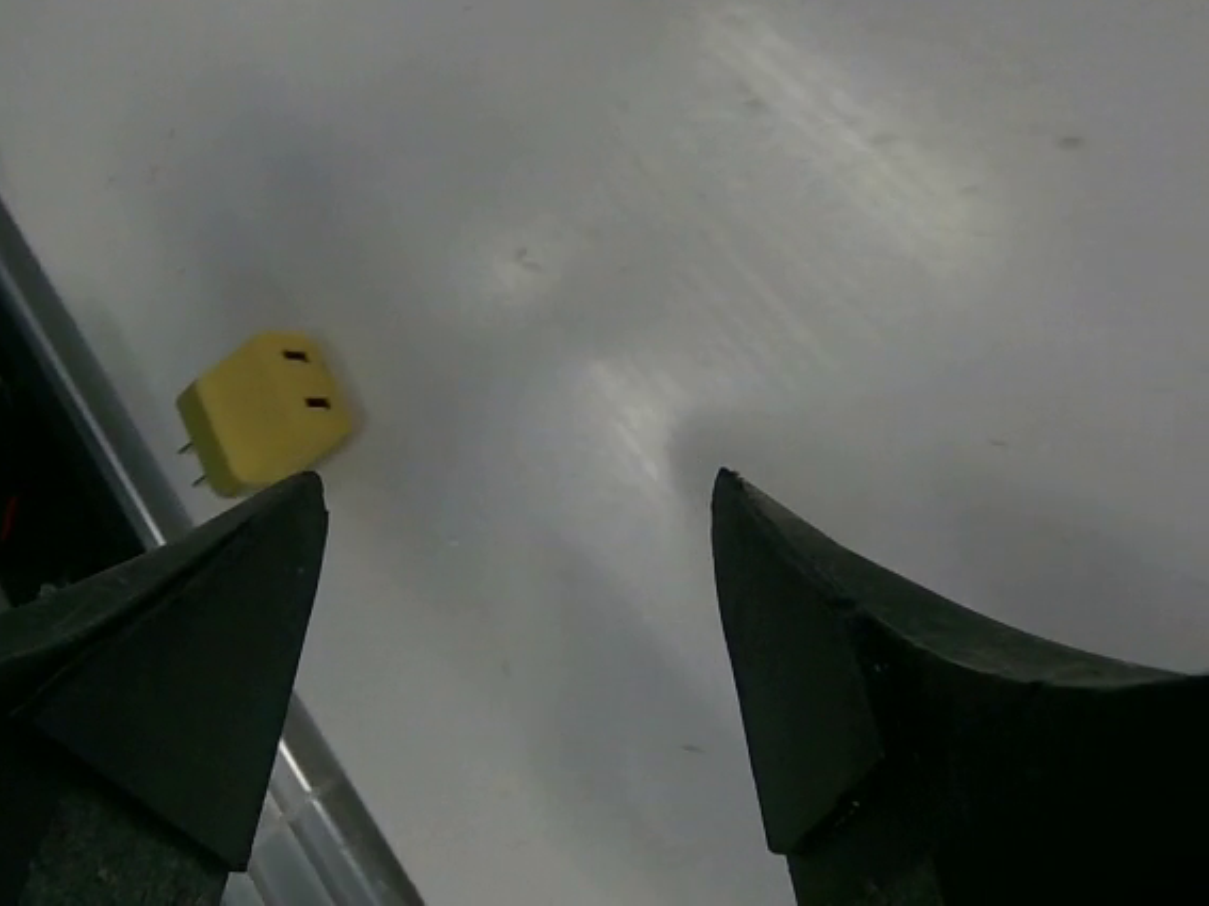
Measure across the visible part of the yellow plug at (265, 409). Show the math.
Real size ~ 5.2 cm
Edge pixels: (189, 449), (331, 375)
Size in the image = sqrt((331 - 189)**2 + (449 - 375)**2) = 160 px
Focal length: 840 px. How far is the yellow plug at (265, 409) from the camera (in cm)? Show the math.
Depth = focal length * real size / size in the image = 840 * 5.2 / 160 = 27.3 cm
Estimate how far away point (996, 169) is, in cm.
19.6
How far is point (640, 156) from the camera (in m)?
0.24
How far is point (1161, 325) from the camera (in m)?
0.18
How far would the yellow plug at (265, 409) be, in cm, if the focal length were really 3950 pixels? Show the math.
Depth = focal length * real size / size in the image = 3950 * 5.2 / 160 = 128.4 cm
